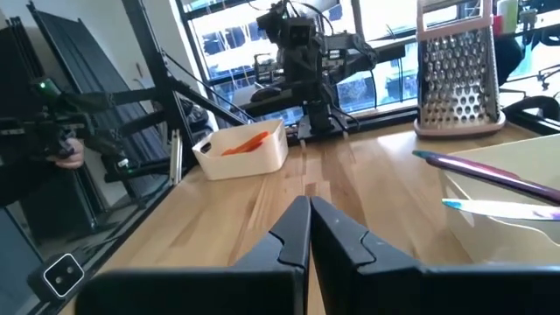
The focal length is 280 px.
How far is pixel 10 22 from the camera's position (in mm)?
2188

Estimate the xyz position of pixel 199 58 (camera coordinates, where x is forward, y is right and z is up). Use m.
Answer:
(3.650, -1.107, 1.289)

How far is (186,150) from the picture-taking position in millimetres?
752

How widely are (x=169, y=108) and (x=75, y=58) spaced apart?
96.30 inches

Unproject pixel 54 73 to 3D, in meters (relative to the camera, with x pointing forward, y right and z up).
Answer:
(2.354, -1.951, 0.706)

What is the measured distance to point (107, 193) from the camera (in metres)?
2.866

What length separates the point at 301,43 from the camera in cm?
53.6

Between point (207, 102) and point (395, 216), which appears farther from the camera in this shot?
point (207, 102)

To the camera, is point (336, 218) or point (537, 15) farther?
point (537, 15)

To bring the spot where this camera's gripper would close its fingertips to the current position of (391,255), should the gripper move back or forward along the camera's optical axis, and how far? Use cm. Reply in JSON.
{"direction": "back", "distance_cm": 4.7}

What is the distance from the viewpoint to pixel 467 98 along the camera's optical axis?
1.673ft

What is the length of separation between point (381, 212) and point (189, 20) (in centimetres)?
382.0

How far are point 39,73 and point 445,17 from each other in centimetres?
297.8

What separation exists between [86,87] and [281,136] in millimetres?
2568

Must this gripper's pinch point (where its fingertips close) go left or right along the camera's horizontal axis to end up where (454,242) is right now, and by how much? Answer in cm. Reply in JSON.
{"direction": "right", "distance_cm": 17.5}

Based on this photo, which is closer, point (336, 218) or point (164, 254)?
point (336, 218)

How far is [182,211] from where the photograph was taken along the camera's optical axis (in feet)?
1.780

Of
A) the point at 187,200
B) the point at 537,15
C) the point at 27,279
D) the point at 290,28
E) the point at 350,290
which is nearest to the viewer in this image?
the point at 350,290

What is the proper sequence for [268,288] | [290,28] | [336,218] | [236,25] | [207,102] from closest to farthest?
[268,288] → [336,218] → [290,28] → [207,102] → [236,25]

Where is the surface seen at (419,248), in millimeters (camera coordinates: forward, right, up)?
(311, 149, -102)

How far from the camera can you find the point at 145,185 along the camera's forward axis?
3.021 m

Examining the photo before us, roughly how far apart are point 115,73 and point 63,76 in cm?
66.8

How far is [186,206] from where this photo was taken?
55.4 centimetres

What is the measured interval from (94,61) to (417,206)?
10.690 ft

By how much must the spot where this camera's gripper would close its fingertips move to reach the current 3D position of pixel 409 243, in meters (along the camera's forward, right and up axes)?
(0.213, 0.132, -0.081)

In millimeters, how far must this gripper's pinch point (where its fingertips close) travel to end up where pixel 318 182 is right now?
411

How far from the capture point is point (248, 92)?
1313mm
